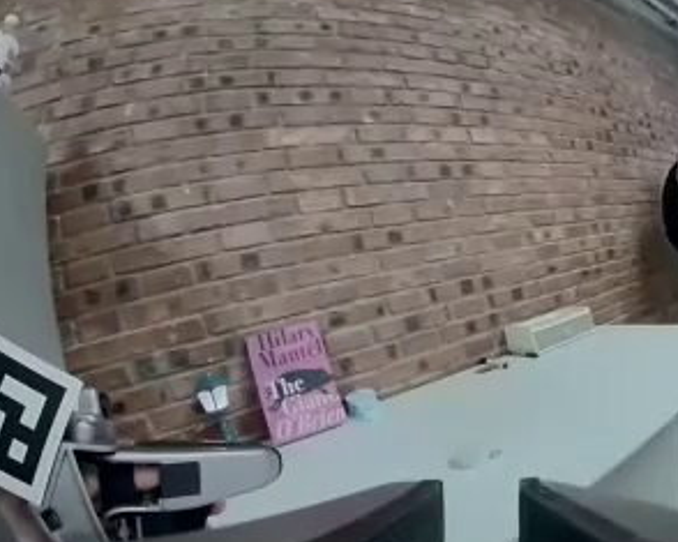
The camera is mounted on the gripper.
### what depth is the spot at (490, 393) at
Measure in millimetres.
653 millimeters.

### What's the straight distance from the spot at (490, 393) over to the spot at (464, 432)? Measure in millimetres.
179 millimeters.

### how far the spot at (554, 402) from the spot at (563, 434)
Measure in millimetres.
129 millimeters.

